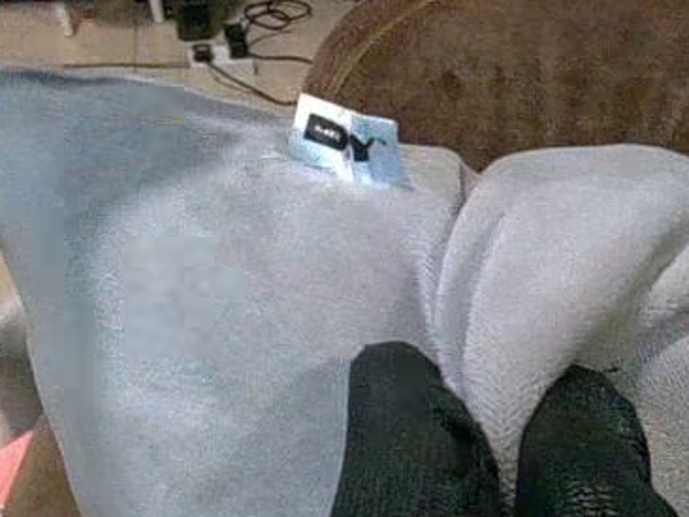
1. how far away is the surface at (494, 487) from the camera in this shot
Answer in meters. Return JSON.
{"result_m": 0.067}
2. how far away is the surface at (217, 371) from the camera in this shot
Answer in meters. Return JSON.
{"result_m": 0.115}
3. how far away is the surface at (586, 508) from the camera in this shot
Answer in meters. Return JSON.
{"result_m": 0.061}
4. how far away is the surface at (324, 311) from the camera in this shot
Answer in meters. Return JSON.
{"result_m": 0.115}
